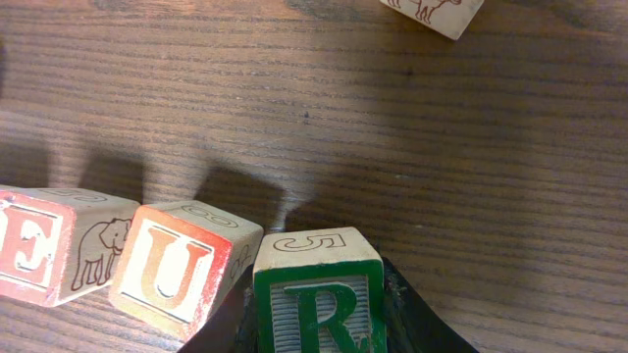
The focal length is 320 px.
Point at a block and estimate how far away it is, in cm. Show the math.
Location: (319, 268)
Edge pixels: (255, 294), (383, 289)
Size in pixels = sqrt((383 - 255)^2 + (294 - 289)^2) = 128 px
Physical size: about 2.9 cm
Depth = focal length * physical size / size in pixels = 320 * 2.9 / 128 = 7.2 cm
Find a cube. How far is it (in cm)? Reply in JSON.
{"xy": [64, 225], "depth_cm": 9.2}
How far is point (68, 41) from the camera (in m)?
0.13
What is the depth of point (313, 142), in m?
0.11
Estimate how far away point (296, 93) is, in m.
0.11
